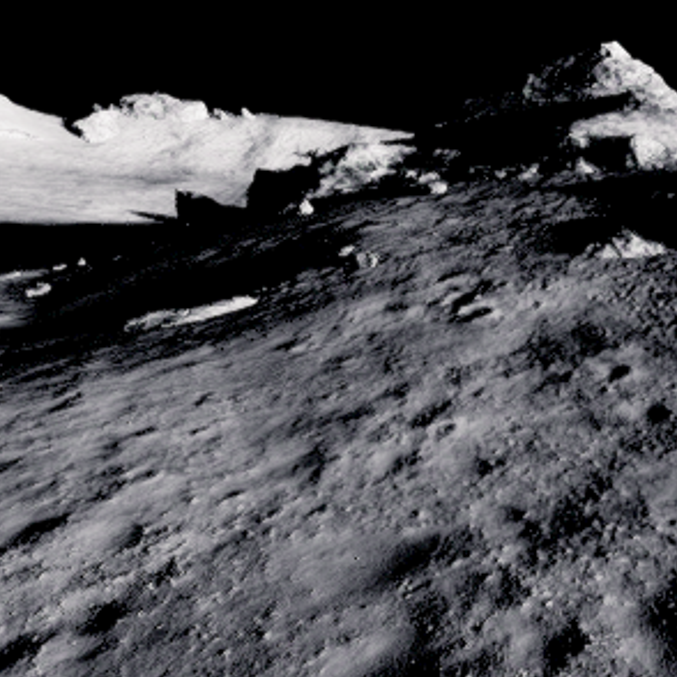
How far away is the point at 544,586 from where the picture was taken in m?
6.63

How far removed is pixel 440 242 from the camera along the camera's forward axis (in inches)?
908

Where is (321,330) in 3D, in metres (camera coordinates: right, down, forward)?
(-0.26, -0.16, 15.93)

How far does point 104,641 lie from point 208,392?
628 cm

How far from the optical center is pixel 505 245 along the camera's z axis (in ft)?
72.8

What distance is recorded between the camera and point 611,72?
48.3 meters

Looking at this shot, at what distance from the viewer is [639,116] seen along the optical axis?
120 feet

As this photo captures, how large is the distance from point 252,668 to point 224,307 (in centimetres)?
1311

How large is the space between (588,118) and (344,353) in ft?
93.9

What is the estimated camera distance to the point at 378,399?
11826 millimetres

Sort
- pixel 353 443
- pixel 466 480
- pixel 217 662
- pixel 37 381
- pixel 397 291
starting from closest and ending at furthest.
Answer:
pixel 217 662 → pixel 466 480 → pixel 353 443 → pixel 37 381 → pixel 397 291

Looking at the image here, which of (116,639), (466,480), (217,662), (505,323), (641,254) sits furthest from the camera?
(641,254)

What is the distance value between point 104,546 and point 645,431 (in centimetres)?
705

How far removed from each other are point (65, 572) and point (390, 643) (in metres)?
3.55

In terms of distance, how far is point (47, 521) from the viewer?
8.91m

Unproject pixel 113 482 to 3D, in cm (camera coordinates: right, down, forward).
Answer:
(-265, 178, 976)

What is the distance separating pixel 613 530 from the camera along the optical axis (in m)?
7.45

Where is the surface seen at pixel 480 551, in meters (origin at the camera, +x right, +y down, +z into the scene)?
(1.46, 2.18, 7.35)

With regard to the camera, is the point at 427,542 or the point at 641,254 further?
the point at 641,254

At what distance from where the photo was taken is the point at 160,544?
325 inches

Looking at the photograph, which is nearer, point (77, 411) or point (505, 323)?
point (77, 411)

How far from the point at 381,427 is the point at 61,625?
490 cm

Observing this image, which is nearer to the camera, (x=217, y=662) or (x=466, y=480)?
(x=217, y=662)
